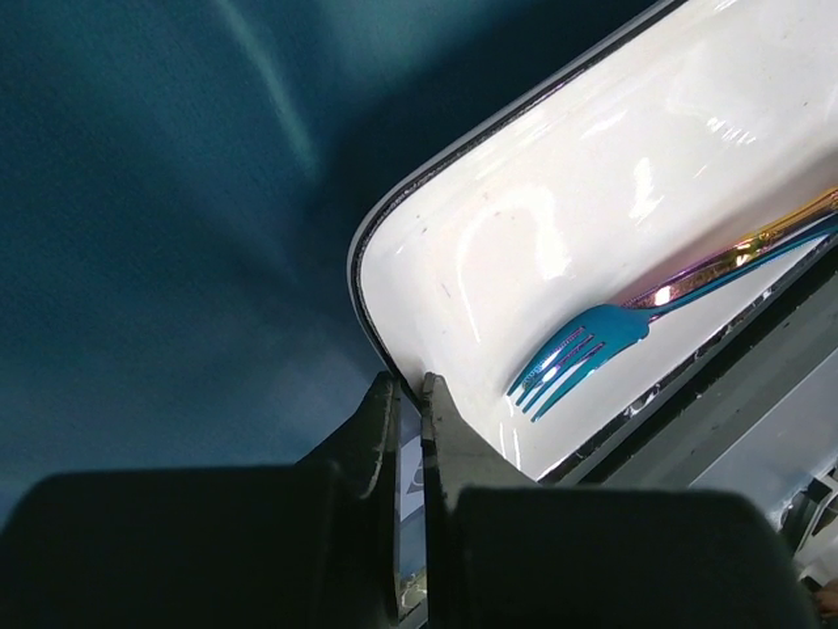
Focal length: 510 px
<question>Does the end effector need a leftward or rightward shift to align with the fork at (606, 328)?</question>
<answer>Right, no doubt.</answer>
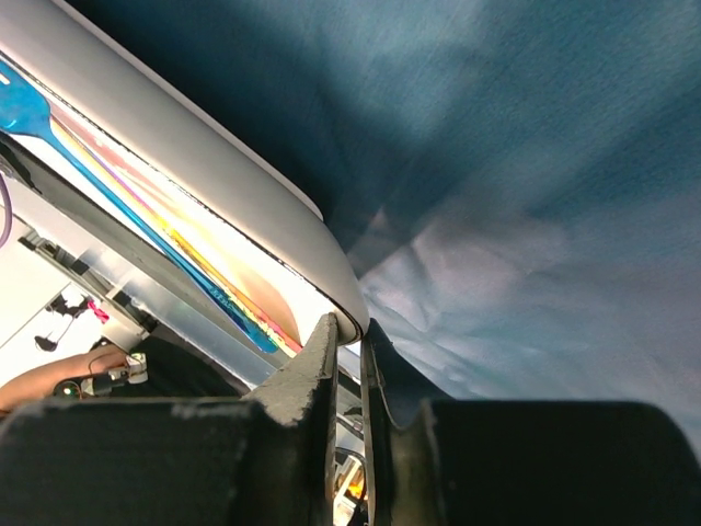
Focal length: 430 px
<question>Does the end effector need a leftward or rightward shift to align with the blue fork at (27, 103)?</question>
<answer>Left, no doubt.</answer>
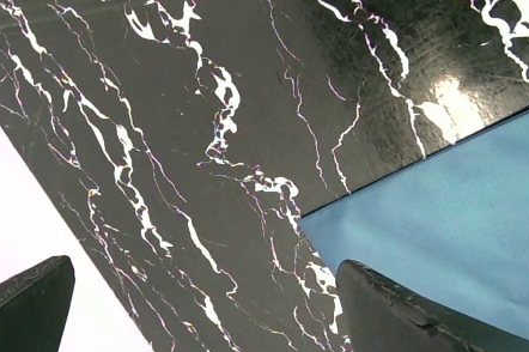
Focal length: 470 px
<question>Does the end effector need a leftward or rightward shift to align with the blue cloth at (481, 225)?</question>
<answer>Right, no doubt.</answer>
